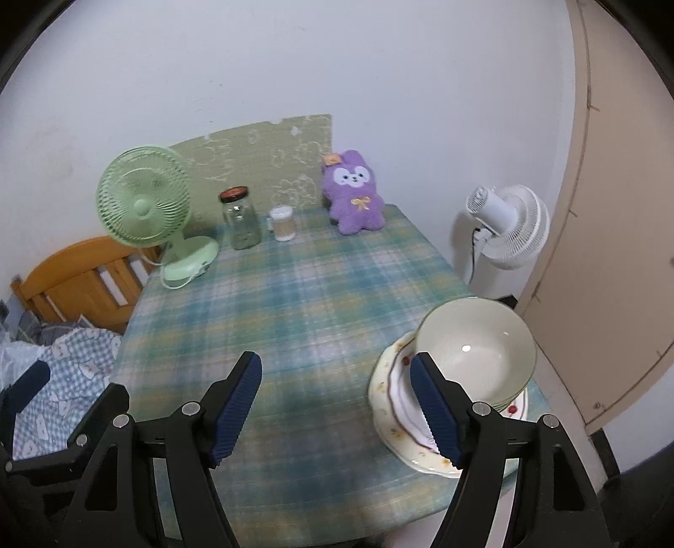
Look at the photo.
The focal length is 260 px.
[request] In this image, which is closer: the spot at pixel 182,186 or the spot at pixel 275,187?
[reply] The spot at pixel 182,186.
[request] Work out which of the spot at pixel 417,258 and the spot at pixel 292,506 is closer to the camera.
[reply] The spot at pixel 292,506.
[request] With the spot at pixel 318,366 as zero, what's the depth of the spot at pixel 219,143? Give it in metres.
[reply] 0.178 m.
